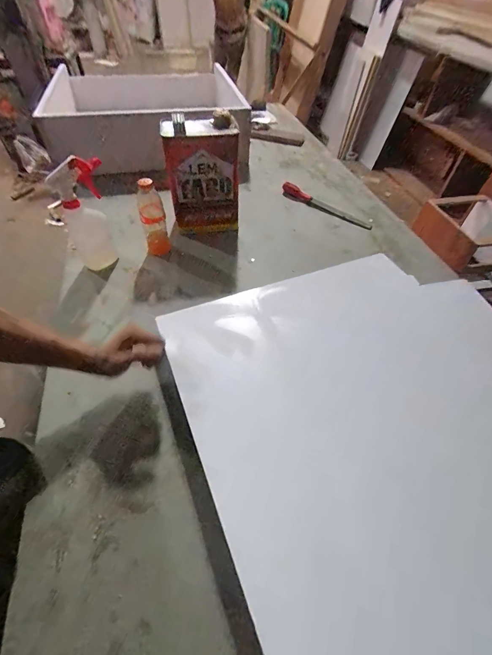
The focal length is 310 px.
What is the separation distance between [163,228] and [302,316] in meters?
0.412

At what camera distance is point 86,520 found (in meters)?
0.428

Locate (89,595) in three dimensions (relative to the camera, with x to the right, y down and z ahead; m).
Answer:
(-0.190, 0.324, 0.384)

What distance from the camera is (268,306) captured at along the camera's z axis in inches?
23.84

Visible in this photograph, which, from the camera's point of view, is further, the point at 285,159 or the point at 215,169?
the point at 285,159

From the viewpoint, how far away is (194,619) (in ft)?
1.199

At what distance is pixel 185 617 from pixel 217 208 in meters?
0.783

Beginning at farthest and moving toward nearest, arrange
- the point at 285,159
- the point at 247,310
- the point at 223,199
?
the point at 285,159, the point at 223,199, the point at 247,310

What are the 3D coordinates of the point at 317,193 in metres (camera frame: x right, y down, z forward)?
(0.246, -0.466, 1.076)

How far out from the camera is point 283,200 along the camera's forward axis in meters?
1.015

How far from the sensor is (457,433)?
0.576m

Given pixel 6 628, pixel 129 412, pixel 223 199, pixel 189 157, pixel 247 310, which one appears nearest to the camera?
pixel 6 628

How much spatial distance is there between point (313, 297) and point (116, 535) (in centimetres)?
48.6

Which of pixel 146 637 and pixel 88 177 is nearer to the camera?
pixel 146 637

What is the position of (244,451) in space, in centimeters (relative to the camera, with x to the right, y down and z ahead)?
(-0.4, 27.4, 69.6)

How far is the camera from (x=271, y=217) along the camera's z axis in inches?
39.88

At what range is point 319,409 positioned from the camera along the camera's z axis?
2.128ft

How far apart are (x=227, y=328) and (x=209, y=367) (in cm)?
10.5

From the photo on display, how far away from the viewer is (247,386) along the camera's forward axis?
2.210 ft

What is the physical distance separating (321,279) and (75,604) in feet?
1.995

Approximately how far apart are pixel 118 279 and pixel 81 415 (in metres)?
0.333

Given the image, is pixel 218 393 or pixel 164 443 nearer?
pixel 164 443

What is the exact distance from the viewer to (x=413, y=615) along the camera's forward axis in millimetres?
573
